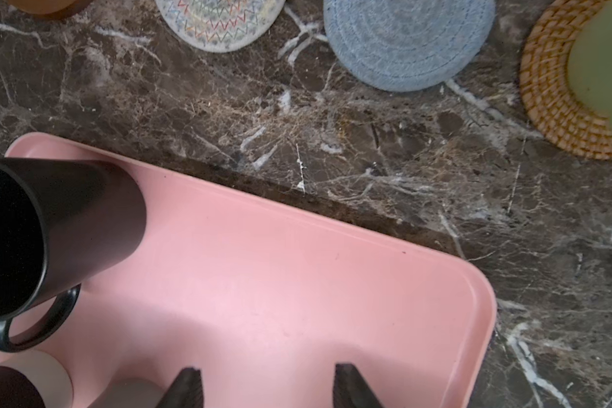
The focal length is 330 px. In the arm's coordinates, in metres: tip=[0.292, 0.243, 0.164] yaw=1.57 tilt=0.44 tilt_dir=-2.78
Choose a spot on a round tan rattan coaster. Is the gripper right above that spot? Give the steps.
Round tan rattan coaster: at (564, 119)
Spot straight below the gripper: (303, 259)
Gap right in the picture ≈ 0.165 m
Gap up in the picture ≈ 0.091 m
Picture right, in the arm's axes = (cos(yaw), sin(yaw)) = (cos(1.57), sin(1.57)) = (0.001, 1.000)
Picture up, in the arm's axes = (-sin(yaw), cos(yaw)) = (-1.000, 0.001)
Move = gap right × picture right + gap up × picture up = 0.165 × (0.001, 1.000) + 0.091 × (-1.000, 0.001) = (-0.091, 0.165) m
Target = tip + move = (0.292, 0.243) + (-0.091, 0.165) = (0.201, 0.408) m
Length of the move = √((-0.091)² + 0.165²) = 0.188 m
Lined up (within 0.02 m)? 0.188 ≥ 0.02, so no
